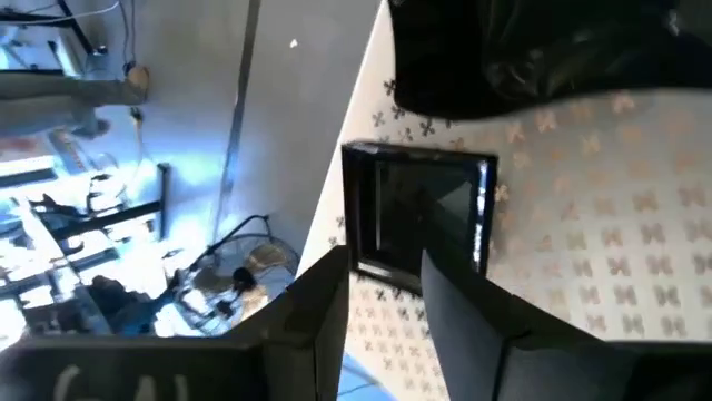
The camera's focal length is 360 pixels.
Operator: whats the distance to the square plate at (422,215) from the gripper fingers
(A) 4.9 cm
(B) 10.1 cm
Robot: A
